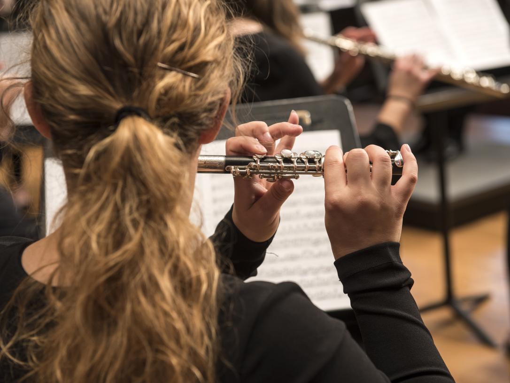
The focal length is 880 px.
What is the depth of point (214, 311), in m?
0.87
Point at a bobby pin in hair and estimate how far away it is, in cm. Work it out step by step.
Location: (178, 70)
Endpoints: (158, 64), (201, 77)
Apparent span = sqrt((201 - 158)^2 + (77 - 64)^2) = 45 px
True span: about 4.6 cm
Distance from the camera = focal length * true span / apparent span = 880 * 4.6 / 45 = 90.0 cm
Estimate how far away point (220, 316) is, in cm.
87.8
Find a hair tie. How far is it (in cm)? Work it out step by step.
Location: (130, 113)
Endpoints: (115, 115), (148, 113)
Apparent span = sqrt((148 - 115)^2 + (115 - 113)^2) = 33 px
True span: about 3.3 cm
Distance from the camera = focal length * true span / apparent span = 880 * 3.3 / 33 = 88.0 cm
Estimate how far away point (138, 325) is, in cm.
84.8
